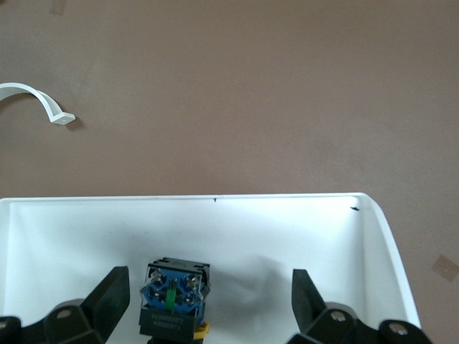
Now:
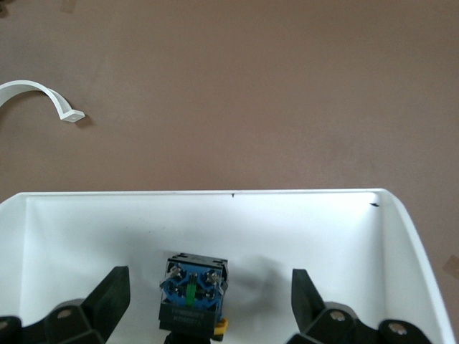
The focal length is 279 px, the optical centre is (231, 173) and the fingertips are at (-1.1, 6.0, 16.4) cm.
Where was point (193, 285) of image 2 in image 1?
[173, 291]
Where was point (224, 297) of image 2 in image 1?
[205, 301]
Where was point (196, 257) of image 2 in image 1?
[177, 262]
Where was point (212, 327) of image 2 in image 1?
[192, 332]
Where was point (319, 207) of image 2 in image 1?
[299, 211]
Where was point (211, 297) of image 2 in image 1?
[190, 302]
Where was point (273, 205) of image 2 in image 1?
[254, 209]
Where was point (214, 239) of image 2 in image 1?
[199, 243]
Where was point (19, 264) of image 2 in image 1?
[1, 270]
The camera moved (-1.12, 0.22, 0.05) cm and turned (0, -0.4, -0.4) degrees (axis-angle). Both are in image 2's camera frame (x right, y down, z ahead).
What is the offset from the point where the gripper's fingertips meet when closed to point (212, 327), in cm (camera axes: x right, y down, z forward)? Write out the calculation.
Same point in image 1: (192, 332)
Lens distortion: small
With the camera's turn undone = (192, 332) rotated by (0, 0.4, 0.4) degrees = (193, 332)
Disparity in x = 193 - 212 = -19 px
Pixels from centre = 193 - 231 = -38 px
Depth = (focal length · move right - pixels from centre · move ahead) / disparity = (279 · (-1.12) - (-38) · 0.05) / (-19) = (-312.48 - (-1.9)) / (-19) = -310.58 / (-19) = 16.3 cm
Right of the camera ≈ -1.1 cm
Down from the camera ≈ 9.2 cm
From the fingertips = (right, down, depth) - fingertips = (-1.1, 9.2, 16.3) - (-1.1, 6.0, 16.4) = (0.0, 3.2, -0.1) cm
If I closed now, would that point be between the fingertips? no
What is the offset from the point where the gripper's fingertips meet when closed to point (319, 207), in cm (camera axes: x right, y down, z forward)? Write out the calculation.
Same point in image 1: (299, 211)
Lens distortion: small
With the camera's turn undone = (299, 211) rotated by (0, 0.4, 0.4) degrees = (301, 212)
Disparity in x = 301 - 319 = -18 px
Pixels from centre = 301 - 231 = 70 px
Depth = (focal length · move right - pixels from centre · move ahead) / disparity = (279 · (-1.12) - 70 · 0.05) / (-18) = (-312.48 - 3.5) / (-18) = -315.98 / (-18) = 17.6 cm
Right of the camera = (x - centre x) · depth / focal length = (319 - 231) · 17.6 / 279 = 5.6 cm
Down from the camera = (y - centre y) · depth / focal length = (207 - 173) · 17.6 / 279 = 2.1 cm
From the fingertips = (right, down, depth) - fingertips = (5.6, 2.1, 17.6) - (-1.1, 6.0, 16.4) = (6.7, -3.9, 1.2) cm
If I closed now, would that point be between the fingertips? no
